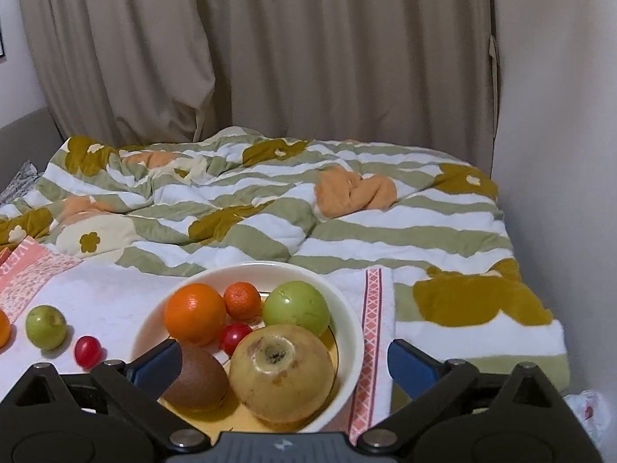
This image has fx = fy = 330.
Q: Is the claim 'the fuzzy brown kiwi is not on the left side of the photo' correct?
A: no
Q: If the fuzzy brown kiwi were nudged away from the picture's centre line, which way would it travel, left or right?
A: left
